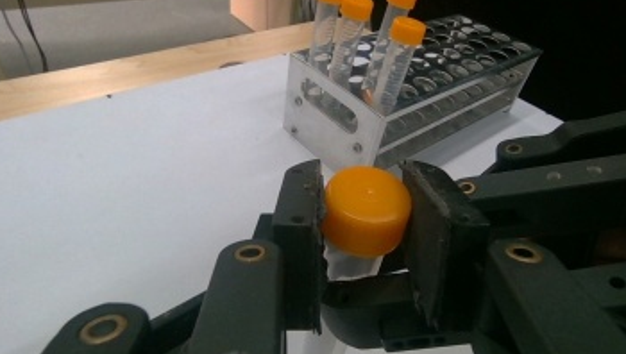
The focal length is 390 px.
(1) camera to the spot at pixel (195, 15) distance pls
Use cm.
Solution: About 224.1cm.
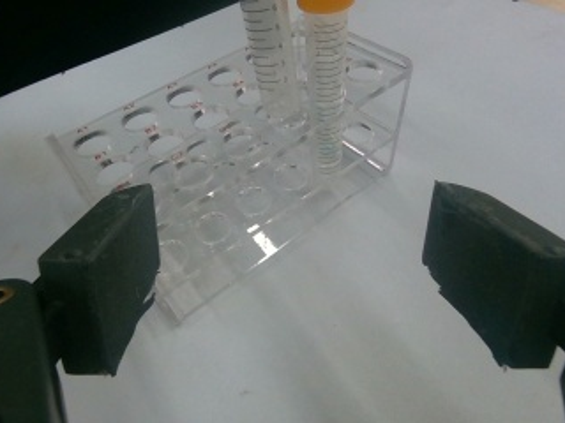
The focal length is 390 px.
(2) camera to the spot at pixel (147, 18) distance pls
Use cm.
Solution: About 62.7cm.
